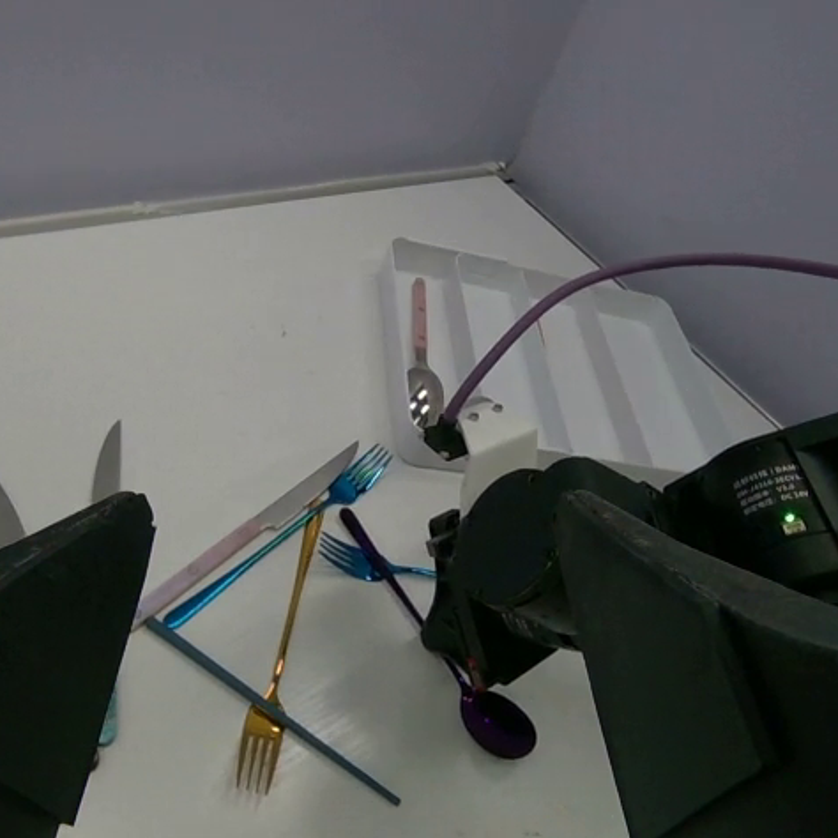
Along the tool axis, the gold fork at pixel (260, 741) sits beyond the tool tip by 2.9 centimeters.
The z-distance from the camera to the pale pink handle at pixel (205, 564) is 46.0 centimeters.
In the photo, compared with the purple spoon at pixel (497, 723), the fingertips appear higher.
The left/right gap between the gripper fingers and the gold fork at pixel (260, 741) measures 6.2 centimeters left.
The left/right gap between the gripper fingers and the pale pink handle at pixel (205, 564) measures 10.8 centimeters left.
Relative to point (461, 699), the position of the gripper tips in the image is higher.
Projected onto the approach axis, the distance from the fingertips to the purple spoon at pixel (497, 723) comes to 4.8 centimeters.
